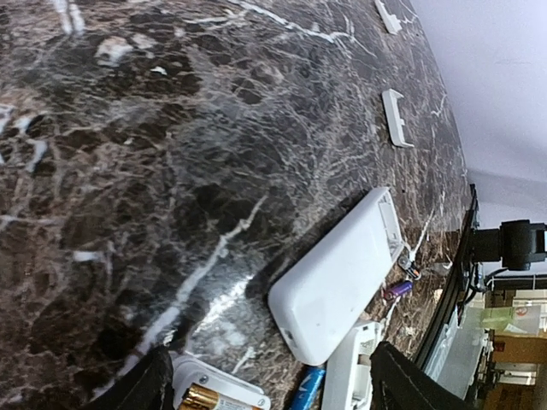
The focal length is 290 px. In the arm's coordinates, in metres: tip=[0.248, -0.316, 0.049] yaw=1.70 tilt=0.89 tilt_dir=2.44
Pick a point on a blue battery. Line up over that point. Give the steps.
Blue battery: at (306, 393)
Where the gripper would land: (216, 337)
Offset right in the picture ~ 0.052 m
Offset up in the picture ~ -0.044 m
Picture right, in the arm's axes = (cos(yaw), sin(yaw)) = (cos(1.70), sin(1.70)) = (-0.129, 0.992)
Picture up, in the arm's axes = (-sin(yaw), cos(yaw)) = (-0.992, -0.129)
Move = offset right * picture right + offset up * picture up = 0.052 * (-0.129, 0.992) + (-0.044) * (-0.992, -0.129) = (0.037, 0.057) m
New position = tip + move = (0.248, -0.316) + (0.037, 0.057) = (0.285, -0.259) m
Length of the move = sqrt(0.037**2 + 0.057**2) = 0.068 m
Lined up before moving (within 0.02 m)? 0.068 >= 0.02, so no
